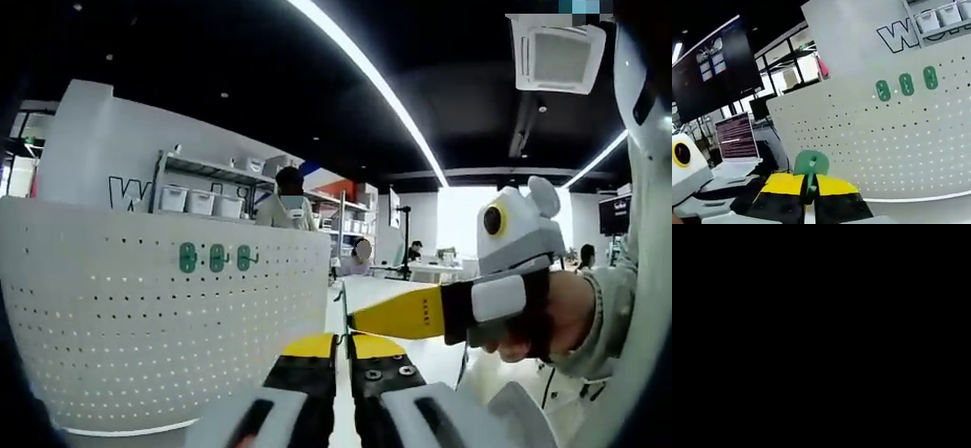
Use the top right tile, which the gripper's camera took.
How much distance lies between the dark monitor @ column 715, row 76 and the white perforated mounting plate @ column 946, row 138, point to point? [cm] approximately 85.4 centimeters
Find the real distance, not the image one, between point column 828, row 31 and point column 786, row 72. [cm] approximately 203.5 centimeters
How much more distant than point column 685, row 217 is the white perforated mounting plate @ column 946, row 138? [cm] approximately 20.2 centimeters
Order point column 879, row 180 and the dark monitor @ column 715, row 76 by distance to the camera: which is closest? point column 879, row 180
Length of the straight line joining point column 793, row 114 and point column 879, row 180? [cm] approximately 30.2 centimeters
